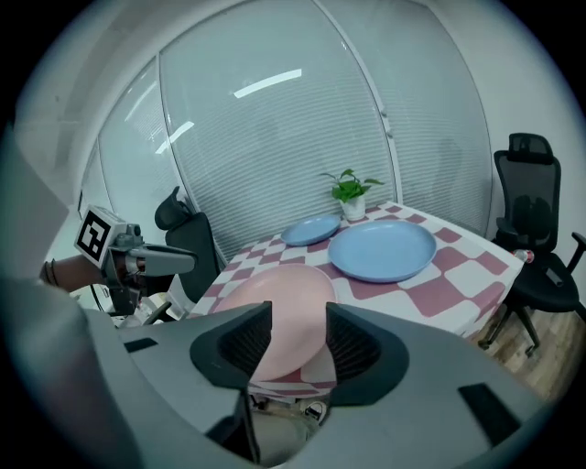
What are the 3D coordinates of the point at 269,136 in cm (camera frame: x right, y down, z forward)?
(-12.0, -46.4, 57.2)

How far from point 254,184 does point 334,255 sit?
543 mm

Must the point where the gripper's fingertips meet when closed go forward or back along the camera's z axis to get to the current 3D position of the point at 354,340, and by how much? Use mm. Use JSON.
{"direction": "back", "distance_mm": 41}

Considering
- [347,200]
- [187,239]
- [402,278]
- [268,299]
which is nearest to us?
[402,278]

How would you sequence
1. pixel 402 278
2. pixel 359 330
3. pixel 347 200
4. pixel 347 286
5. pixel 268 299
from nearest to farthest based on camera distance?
pixel 359 330 < pixel 402 278 < pixel 347 286 < pixel 268 299 < pixel 347 200

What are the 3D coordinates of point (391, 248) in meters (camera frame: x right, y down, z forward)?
(0.235, 0.035, 0.296)

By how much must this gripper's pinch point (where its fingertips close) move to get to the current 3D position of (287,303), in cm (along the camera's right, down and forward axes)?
(-0.9, 9.1, 16.1)

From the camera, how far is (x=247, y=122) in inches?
21.39

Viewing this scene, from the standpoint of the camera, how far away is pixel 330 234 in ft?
1.538

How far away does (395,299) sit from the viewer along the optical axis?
0.187 metres

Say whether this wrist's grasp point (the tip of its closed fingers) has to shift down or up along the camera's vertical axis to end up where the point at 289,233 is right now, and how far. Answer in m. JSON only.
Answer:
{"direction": "up", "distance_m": 0.058}

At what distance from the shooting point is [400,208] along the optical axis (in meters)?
0.496

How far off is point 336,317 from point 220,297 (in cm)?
39.0

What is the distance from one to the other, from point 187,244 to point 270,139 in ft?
2.220

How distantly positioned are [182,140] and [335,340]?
1.027 meters

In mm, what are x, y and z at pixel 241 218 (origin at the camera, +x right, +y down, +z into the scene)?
(-297, -88, 734)

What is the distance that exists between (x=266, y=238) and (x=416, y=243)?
0.624 m

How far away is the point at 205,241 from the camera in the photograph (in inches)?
22.05

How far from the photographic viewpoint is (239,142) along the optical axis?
1.914 feet

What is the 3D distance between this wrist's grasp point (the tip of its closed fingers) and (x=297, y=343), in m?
0.137

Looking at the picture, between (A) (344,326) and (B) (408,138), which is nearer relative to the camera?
(A) (344,326)

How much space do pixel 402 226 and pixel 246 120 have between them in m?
0.783

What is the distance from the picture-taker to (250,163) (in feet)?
2.046

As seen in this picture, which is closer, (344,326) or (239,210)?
(344,326)

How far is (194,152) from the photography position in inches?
23.56

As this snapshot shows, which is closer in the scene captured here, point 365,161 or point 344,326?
point 344,326

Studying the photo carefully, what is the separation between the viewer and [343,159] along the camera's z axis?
596 mm
